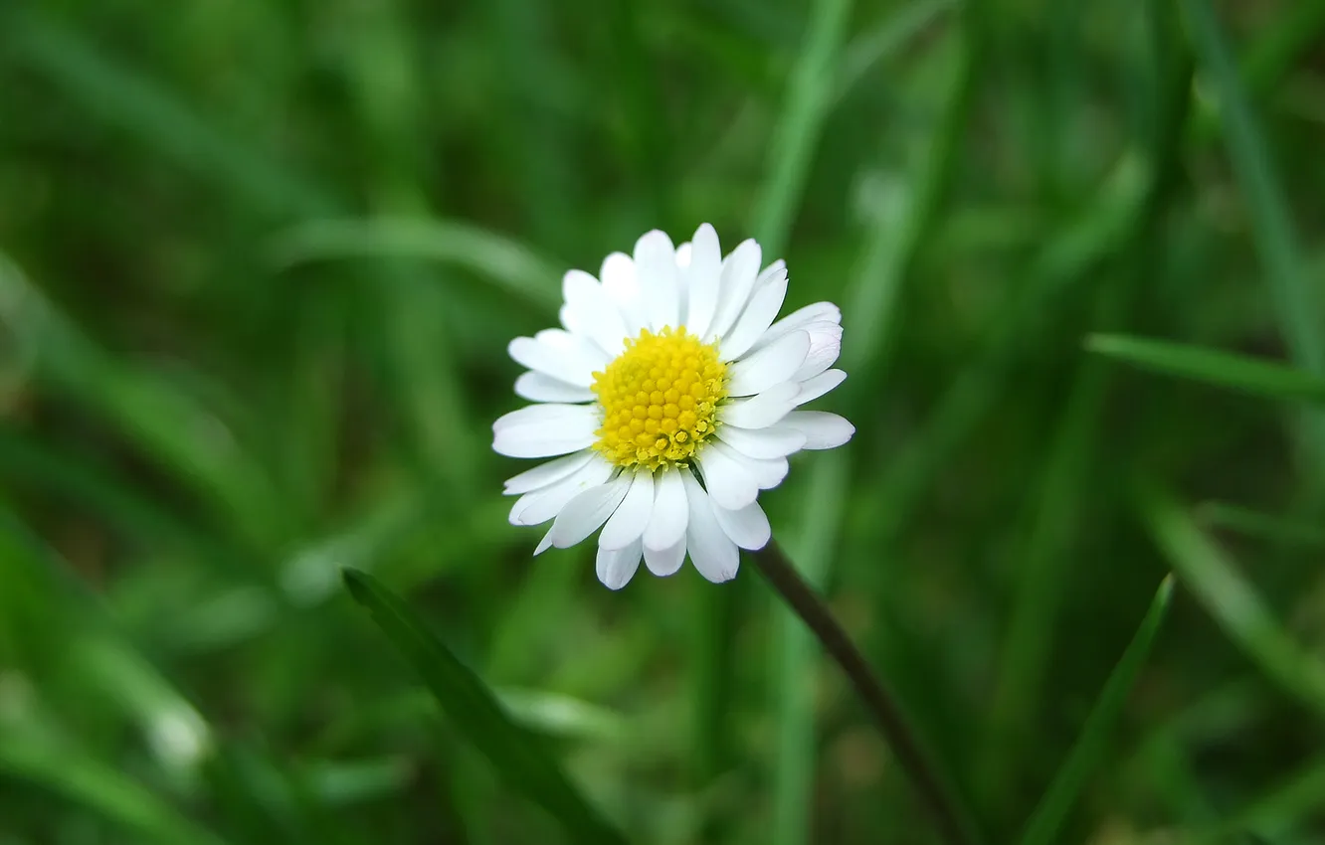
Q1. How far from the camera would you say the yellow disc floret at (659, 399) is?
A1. Roughly 0.081 m

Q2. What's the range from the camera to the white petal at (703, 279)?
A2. Roughly 0.084 m

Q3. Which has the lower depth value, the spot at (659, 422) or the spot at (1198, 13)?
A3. The spot at (659, 422)

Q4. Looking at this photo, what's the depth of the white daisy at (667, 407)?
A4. Roughly 0.081 m

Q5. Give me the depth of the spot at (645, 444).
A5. Roughly 0.082 m

